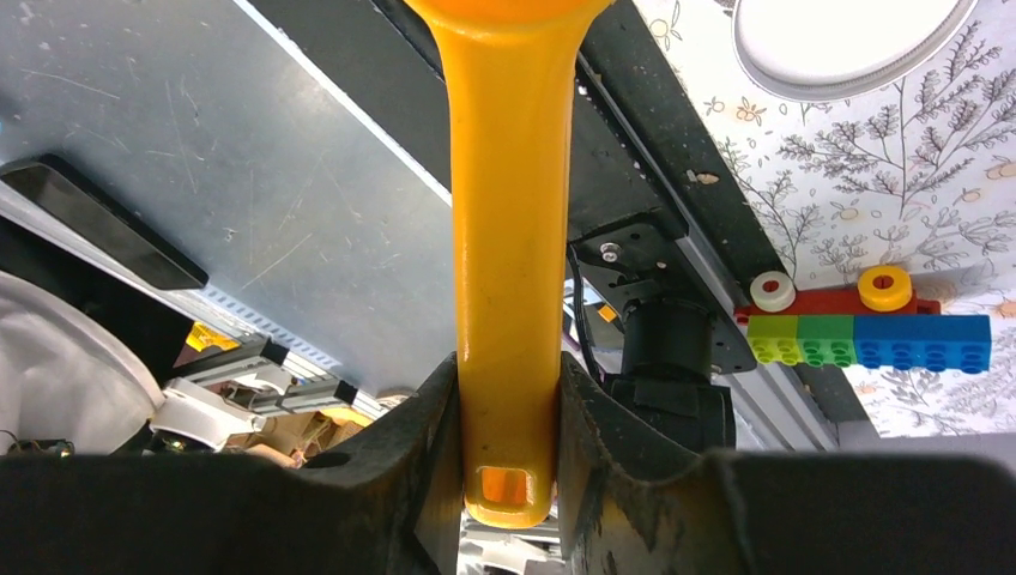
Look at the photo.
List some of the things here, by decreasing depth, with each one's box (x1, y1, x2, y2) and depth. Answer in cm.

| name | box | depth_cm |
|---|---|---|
| toy brick vehicle | [734, 266, 991, 374] | 31.8 |
| white round lid | [733, 0, 978, 102] | 22.8 |

